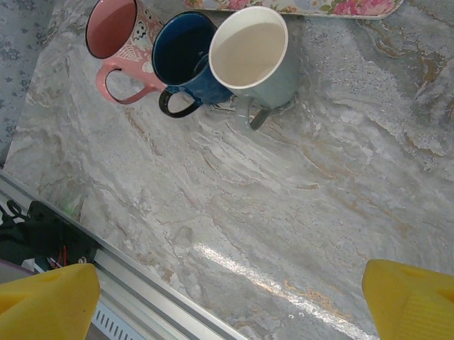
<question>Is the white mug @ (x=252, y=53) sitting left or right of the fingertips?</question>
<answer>Right.</answer>
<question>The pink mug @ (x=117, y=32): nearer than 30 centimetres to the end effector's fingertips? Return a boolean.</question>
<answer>False</answer>
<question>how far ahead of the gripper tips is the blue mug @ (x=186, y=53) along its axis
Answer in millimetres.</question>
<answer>Roughly 335 millimetres.</answer>
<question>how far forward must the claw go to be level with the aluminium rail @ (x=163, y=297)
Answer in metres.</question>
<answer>Roughly 0.208 metres.</answer>
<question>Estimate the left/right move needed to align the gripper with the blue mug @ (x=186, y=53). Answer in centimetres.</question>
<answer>Left 5.6 centimetres.</answer>
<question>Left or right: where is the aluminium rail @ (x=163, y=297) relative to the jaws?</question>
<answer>Left.</answer>
